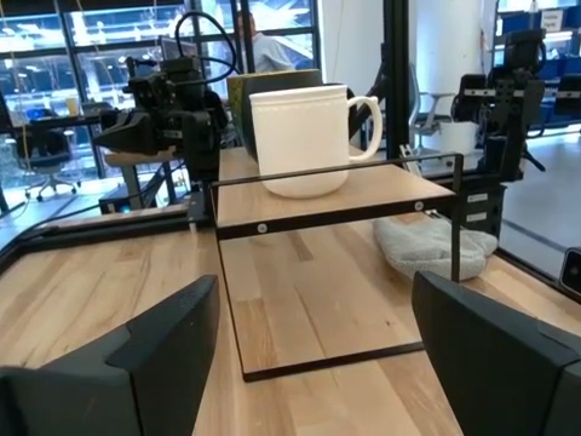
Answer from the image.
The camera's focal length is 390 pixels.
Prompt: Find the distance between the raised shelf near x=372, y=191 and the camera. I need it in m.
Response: 0.364 m

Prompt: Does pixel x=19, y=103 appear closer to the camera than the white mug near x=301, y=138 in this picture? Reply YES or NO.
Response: NO

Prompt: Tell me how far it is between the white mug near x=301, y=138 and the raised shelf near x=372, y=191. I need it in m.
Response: 0.083 m

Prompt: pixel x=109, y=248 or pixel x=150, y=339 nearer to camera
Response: pixel x=150, y=339

